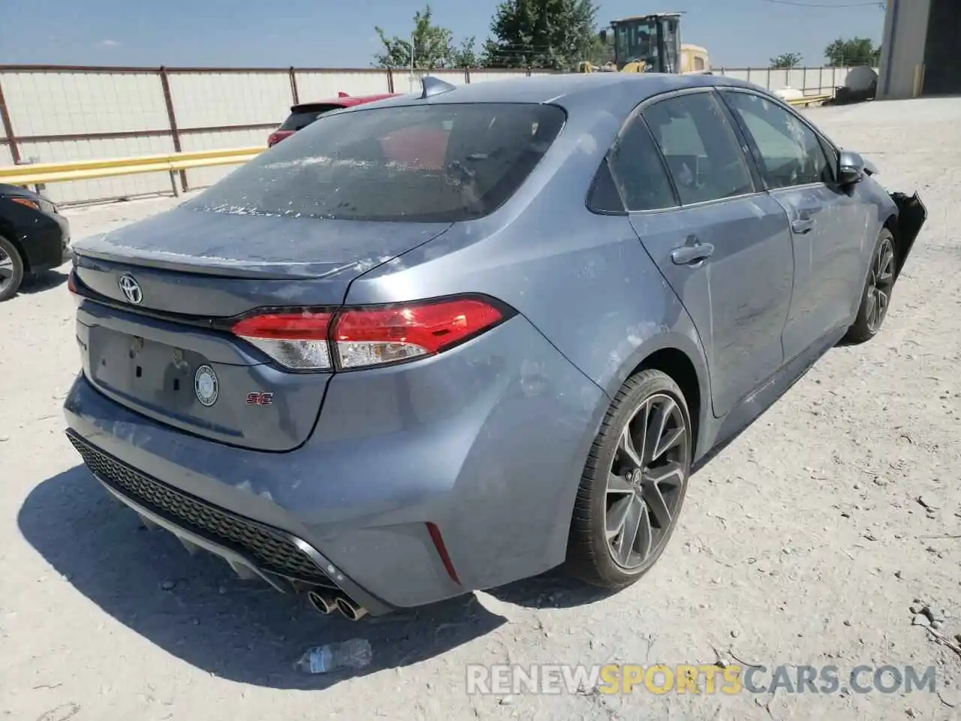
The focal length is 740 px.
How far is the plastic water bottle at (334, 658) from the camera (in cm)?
232.6
